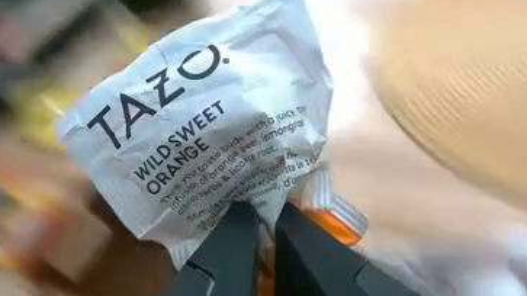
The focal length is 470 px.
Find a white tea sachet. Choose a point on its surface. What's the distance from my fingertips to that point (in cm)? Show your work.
Where the fingertips would meet: pixel (272, 227), depth ≈ 10.9 cm
White tea sachet: pixel (202, 121), depth ≈ 10.2 cm
Forward = object depth - fingertip depth = 10.2 - 10.9 = -0.7 cm
Right of the fingertips ≈ -1.6 cm
Down from the fingertips ≈ -2.4 cm
Total distance = √(forward² + right² + down²) = √((-0.7)² + (-1.6)² + (-2.4)²) = 3.0 cm
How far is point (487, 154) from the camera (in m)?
0.292
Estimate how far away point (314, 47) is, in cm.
10.7
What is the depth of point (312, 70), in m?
0.108
